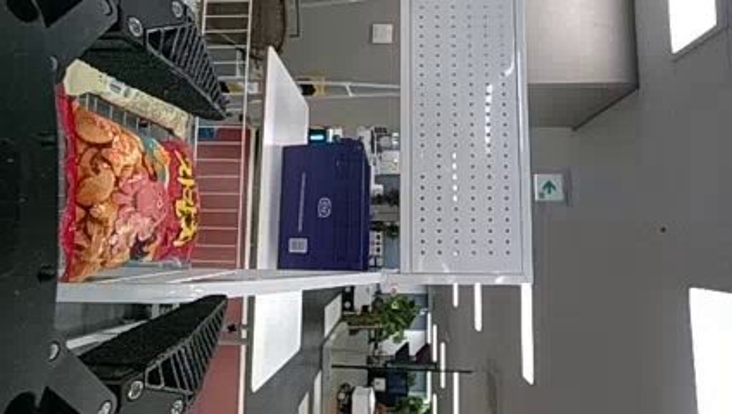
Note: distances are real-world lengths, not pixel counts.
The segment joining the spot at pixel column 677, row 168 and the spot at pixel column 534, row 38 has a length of 4 feet.
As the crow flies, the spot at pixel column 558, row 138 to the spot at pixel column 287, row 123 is 8 feet.
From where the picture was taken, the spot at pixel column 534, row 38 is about 7 feet away.
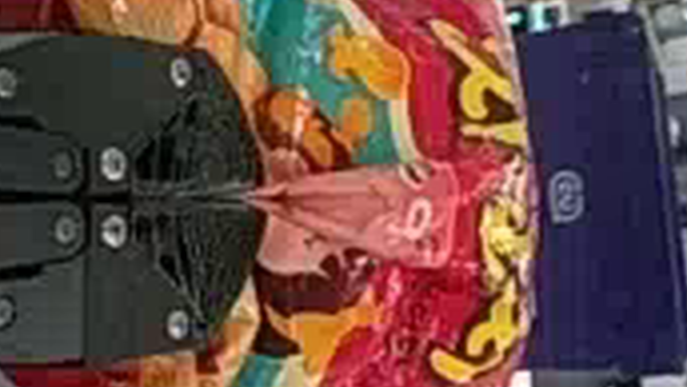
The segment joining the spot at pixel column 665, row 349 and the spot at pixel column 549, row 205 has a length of 1 foot.
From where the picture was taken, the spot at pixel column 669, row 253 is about 4 feet away.
